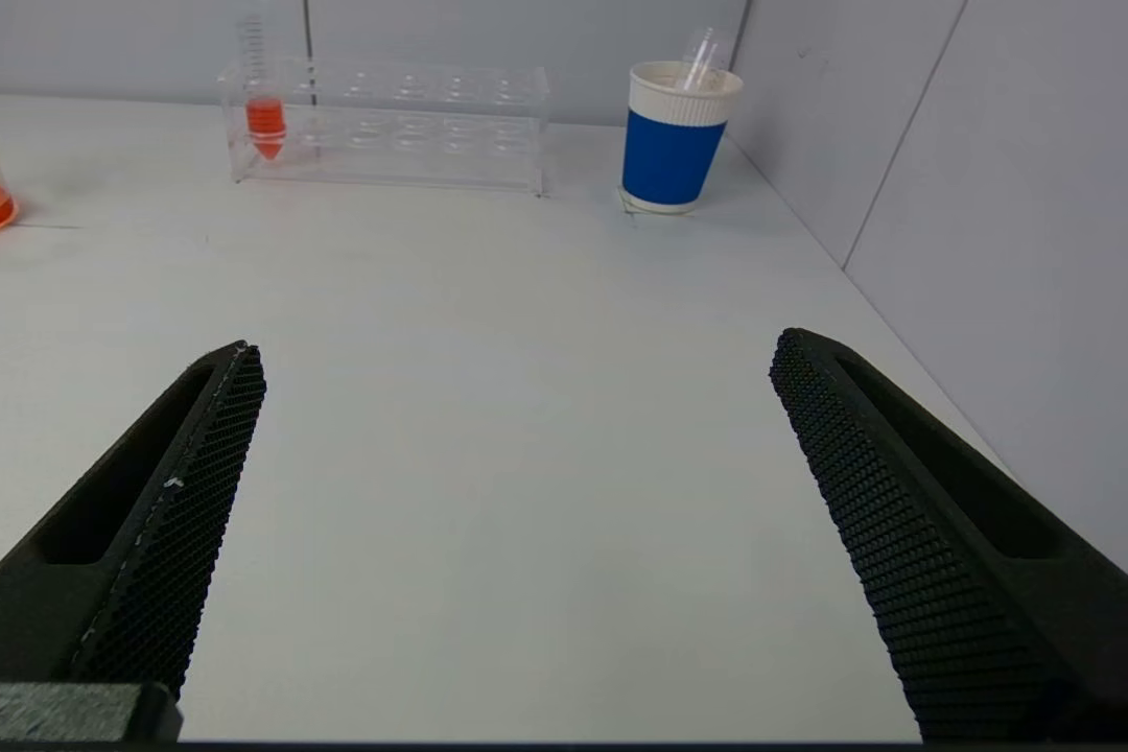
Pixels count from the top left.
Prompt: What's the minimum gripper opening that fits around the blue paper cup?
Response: About 6.3 centimeters.

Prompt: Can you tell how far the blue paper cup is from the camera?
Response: About 45.4 centimeters.

